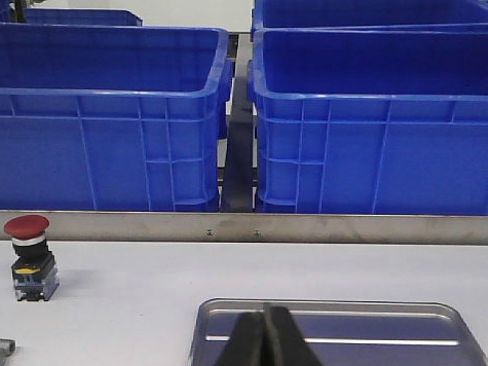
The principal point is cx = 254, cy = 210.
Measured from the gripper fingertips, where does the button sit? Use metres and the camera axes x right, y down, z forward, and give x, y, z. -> (-0.212, 0.010, 0.353)
